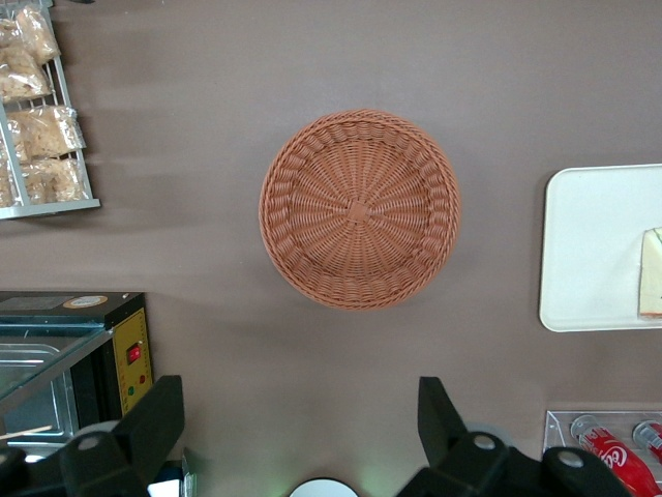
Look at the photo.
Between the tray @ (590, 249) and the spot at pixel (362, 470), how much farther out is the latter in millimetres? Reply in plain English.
Compared with the tray @ (590, 249), the spot at pixel (362, 470) is farther from the lens by 103 mm.
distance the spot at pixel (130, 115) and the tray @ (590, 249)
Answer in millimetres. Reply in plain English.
Measured point to point, the spot at pixel (130, 115) and the tray @ (590, 249) are 754 mm apart.
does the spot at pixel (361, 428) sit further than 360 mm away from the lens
Yes.
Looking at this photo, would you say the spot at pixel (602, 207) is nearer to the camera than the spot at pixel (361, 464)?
Yes.
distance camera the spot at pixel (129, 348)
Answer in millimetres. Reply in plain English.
Looking through the camera, the spot at pixel (129, 348) is about 624 mm away.
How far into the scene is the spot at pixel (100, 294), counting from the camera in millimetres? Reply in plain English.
The distance between the lens and the spot at pixel (100, 294) is 659 mm.
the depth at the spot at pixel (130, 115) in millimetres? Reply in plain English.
The spot at pixel (130, 115) appears at a camera distance of 622 mm.
